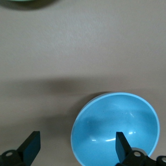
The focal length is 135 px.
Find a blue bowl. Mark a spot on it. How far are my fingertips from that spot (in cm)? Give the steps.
Where the fingertips would meet: at (78, 135), depth ≈ 16.4 cm
Blue bowl: at (120, 114), depth ≈ 23.5 cm
Forward = object depth − fingertip depth = 23.5 − 16.4 = 7.1 cm
Right of the fingertips ≈ 6.9 cm
Down from the fingertips ≈ -0.9 cm
Straight-line distance = √(forward² + right² + down²) = √(7.1² + 6.9² + (-0.9)²) = 9.9 cm
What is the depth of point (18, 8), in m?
0.194
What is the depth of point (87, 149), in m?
0.221
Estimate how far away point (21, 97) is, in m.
0.219
